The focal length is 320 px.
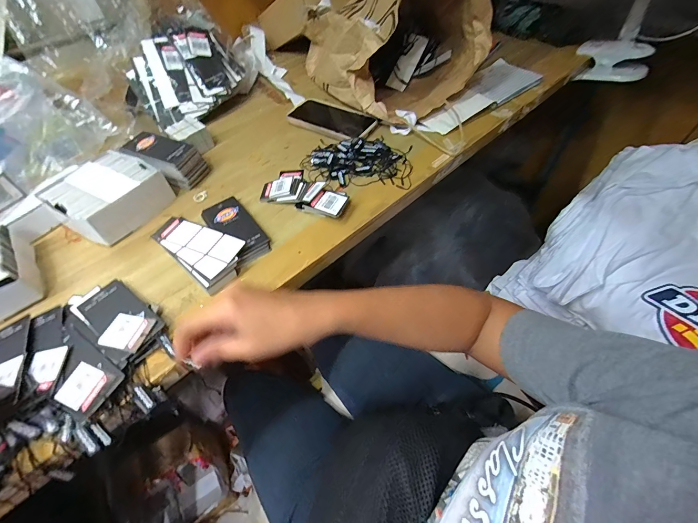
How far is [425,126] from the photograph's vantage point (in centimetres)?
55.0

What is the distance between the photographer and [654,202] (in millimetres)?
587

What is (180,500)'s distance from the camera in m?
0.849

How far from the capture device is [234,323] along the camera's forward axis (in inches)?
9.59

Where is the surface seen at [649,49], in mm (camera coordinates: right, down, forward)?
(611, -431, 647)

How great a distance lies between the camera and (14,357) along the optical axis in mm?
318

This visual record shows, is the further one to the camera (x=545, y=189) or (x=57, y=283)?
(x=545, y=189)

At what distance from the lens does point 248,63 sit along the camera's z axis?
660 mm

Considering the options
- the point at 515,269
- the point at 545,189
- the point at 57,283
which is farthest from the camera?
the point at 545,189

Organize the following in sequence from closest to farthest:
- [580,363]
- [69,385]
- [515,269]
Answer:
[580,363] → [69,385] → [515,269]

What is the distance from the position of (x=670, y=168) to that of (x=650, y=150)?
62 mm

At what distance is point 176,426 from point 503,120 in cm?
112.6

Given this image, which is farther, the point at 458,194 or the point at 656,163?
the point at 458,194

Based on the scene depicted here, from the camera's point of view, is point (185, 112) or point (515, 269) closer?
point (185, 112)

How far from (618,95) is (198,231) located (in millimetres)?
954

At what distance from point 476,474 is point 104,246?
49.7 cm

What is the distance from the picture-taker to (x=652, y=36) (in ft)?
2.037

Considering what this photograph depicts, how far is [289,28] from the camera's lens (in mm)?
698

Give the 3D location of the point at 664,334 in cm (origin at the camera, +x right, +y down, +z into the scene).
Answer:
(53.7, 12.5, 54.3)

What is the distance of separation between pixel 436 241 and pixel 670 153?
567 millimetres

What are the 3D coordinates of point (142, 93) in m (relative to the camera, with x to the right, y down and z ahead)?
(-0.361, -0.294, 0.557)

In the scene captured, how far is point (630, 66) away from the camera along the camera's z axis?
66.6 cm

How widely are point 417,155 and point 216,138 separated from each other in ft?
1.160
